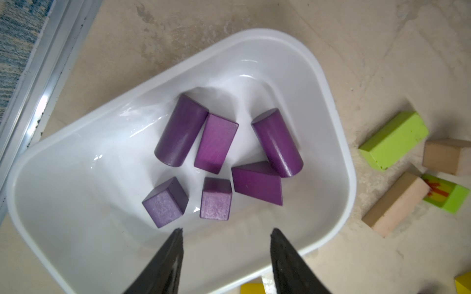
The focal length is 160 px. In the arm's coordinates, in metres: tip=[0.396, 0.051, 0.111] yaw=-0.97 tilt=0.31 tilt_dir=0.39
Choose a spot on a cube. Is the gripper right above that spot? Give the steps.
Cube: at (216, 198)
Spot straight below the gripper: (223, 182)
Offset right in the image ≈ -0.007 m
Offset up in the image ≈ -0.010 m
Image right, in the arm's axes = (cos(yaw), sin(yaw)) = (cos(-0.97), sin(-0.97)) = (0.565, -0.825)
Image up, in the arm's axes = (-sin(yaw), cos(yaw)) = (0.825, 0.565)
Move = offset right × image right + offset up × image up = -0.007 × (0.565, -0.825) + (-0.010) × (0.825, 0.565) = (-0.012, 0.000) m
Target = tip + move = (0.396, 0.051) + (-0.012, 0.000) = (0.384, 0.051) m
Distance to move = √((-0.012)² + 0.000²) = 0.012 m
Lined up (within 0.02 m)? 0.012 < 0.02, so yes
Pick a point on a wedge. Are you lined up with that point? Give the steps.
Wedge: at (257, 182)
Spot straight below the gripper: (223, 182)
Offset right in the image ≈ 0.033 m
Offset up in the image ≈ 0.004 m
Image right, in the arm's axes = (cos(yaw), sin(yaw)) = (cos(-0.97), sin(-0.97)) = (0.565, -0.825)
Image up, in the arm's axes = (-sin(yaw), cos(yaw)) = (0.825, 0.565)
Move = offset right × image right + offset up × image up = 0.033 × (0.565, -0.825) + 0.004 × (0.825, 0.565) = (0.022, -0.025) m
Target = tip + move = (0.396, 0.051) + (0.022, -0.025) = (0.418, 0.026) m
Distance to move = √(0.022² + (-0.025)²) = 0.033 m
Lined up (within 0.02 m)? 0.033 ≥ 0.02, so no
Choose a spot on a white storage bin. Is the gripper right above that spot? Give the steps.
White storage bin: at (331, 102)
Spot straight below the gripper: (223, 182)
Offset right in the image ≈ 0.072 m
Offset up in the image ≈ 0.072 m
Image right, in the arm's axes = (cos(yaw), sin(yaw)) = (cos(-0.97), sin(-0.97)) = (0.565, -0.825)
Image up, in the arm's axes = (-sin(yaw), cos(yaw)) = (0.825, 0.565)
Move = offset right × image right + offset up × image up = 0.072 × (0.565, -0.825) + 0.072 × (0.825, 0.565) = (0.100, -0.019) m
Target = tip + move = (0.396, 0.051) + (0.100, -0.019) = (0.496, 0.032) m
Distance to move = √(0.100² + (-0.019)²) = 0.102 m
Lined up (within 0.02 m)? 0.102 ≥ 0.02, so no
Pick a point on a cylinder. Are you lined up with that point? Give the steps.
Cylinder: at (181, 130)
Spot straight below the gripper: (223, 182)
Offset right in the image ≈ -0.036 m
Offset up in the image ≈ 0.052 m
Image right, in the arm's axes = (cos(yaw), sin(yaw)) = (cos(-0.97), sin(-0.97)) = (0.565, -0.825)
Image up, in the arm's axes = (-sin(yaw), cos(yaw)) = (0.825, 0.565)
Move = offset right × image right + offset up × image up = -0.036 × (0.565, -0.825) + 0.052 × (0.825, 0.565) = (0.023, 0.059) m
Target = tip + move = (0.396, 0.051) + (0.023, 0.059) = (0.419, 0.110) m
Distance to move = √(0.023² + 0.059²) = 0.063 m
Lined up (within 0.02 m)? 0.063 ≥ 0.02, so no
